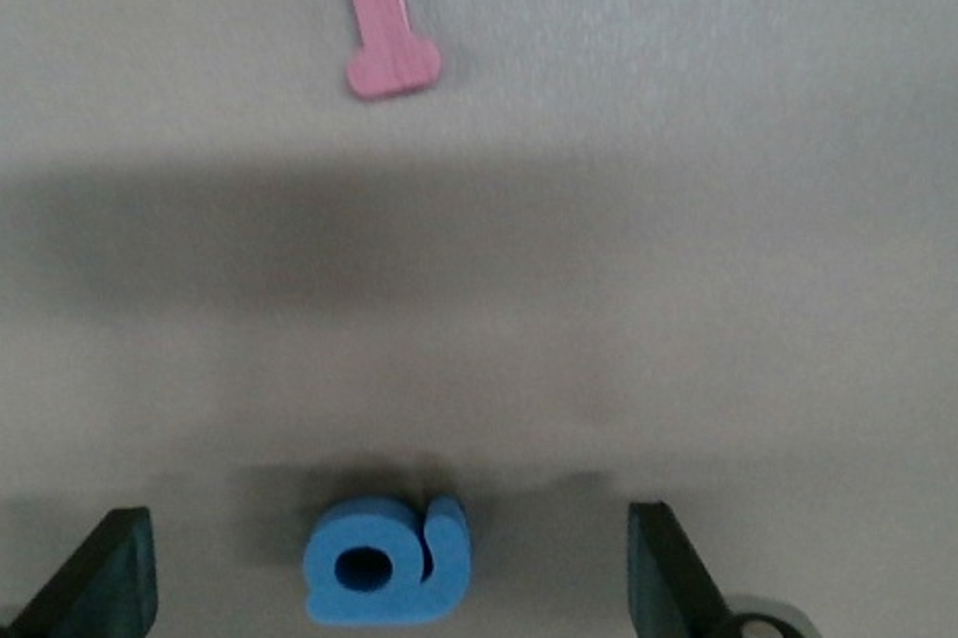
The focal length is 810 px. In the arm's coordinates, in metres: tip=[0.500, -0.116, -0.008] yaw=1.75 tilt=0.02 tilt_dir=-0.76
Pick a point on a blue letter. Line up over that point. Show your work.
Blue letter: pixel (385, 560)
Going straight down, the gripper lands at: (391, 518)
Offset right in the picture ≈ -0.001 m
Offset up in the picture ≈ -0.008 m
Picture right, in the arm's axes = (cos(yaw), sin(yaw)) = (cos(1.75), sin(1.75)) = (-0.178, 0.984)
Picture up, in the arm's axes = (-sin(yaw), cos(yaw)) = (-0.984, -0.178)
Move = offset right * picture right + offset up * picture up = -0.001 * (-0.178, 0.984) + (-0.008) * (-0.984, -0.178) = (0.008, 0.000) m
Target = tip + move = (0.500, -0.116) + (0.008, 0.000) = (0.508, -0.116) m
Distance to move = sqrt(0.008^2 + 0.000^2) = 0.008 m
Lined up already (within 0.02 m)? 0.008 < 0.02, so yes
